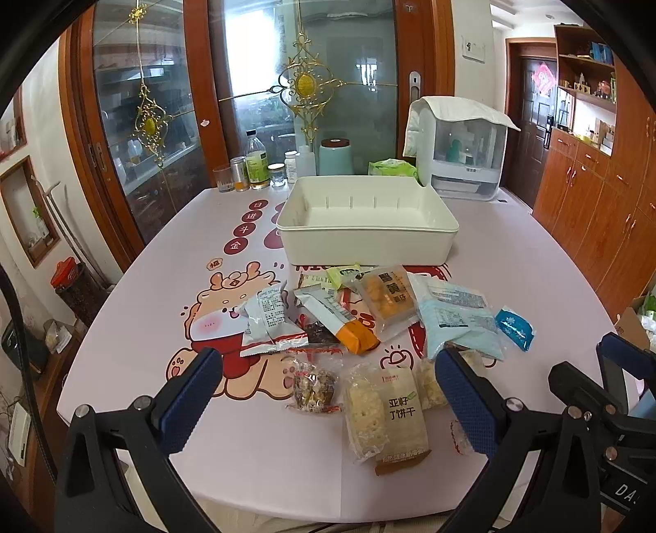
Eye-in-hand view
Prompt: I want to know how far the orange packet at (345, 324) is from the camera. In m, please.
Response: 0.315

Prompt: Camera-to-beige cracker packet at (394, 414) range, in m?
Response: 0.242

Prompt: Looking at this photo, what's the depth of the teal canister at (336, 158), in m?
Response: 0.689

Prompt: What's the distance to the small blue sachet at (515, 328) from the camera position, in m?
Response: 0.296

